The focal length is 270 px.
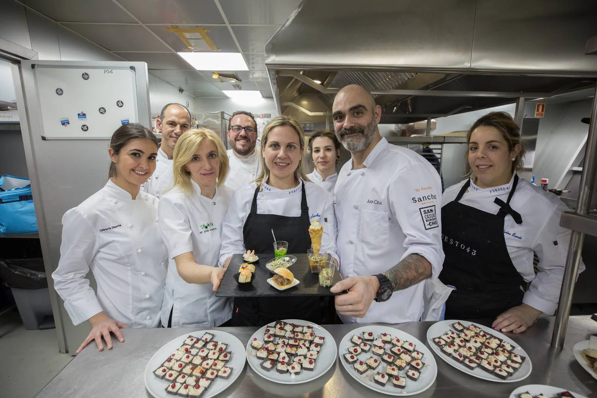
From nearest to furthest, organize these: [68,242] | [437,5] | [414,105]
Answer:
[437,5] < [68,242] < [414,105]

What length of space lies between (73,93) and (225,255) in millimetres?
2255

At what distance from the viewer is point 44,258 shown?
267 cm

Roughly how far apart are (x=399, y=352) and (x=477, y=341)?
15.5 inches

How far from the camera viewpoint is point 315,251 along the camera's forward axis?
1506mm

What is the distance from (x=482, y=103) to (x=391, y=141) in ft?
4.77

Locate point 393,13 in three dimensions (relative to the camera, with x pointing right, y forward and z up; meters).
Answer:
(0.40, 1.14, 0.79)

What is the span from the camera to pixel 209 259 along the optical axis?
1716 millimetres

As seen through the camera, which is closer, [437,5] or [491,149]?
[437,5]

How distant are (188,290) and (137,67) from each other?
6.94 feet

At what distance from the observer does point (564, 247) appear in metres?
1.49

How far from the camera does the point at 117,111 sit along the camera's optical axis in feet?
8.38

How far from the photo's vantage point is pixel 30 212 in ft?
9.80

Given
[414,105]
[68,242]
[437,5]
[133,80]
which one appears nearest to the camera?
[437,5]

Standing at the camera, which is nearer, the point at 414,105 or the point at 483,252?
the point at 483,252

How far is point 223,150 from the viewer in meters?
1.91

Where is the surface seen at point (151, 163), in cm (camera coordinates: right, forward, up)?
(-94, 174, 23)

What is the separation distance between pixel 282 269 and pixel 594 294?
12.5 feet

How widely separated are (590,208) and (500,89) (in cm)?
133

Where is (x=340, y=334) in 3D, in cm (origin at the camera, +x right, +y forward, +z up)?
(21, 132, -66)

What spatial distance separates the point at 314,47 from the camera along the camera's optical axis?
114cm

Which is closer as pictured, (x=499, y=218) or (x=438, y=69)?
(x=438, y=69)

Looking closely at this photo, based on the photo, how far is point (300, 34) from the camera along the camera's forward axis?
1129 millimetres
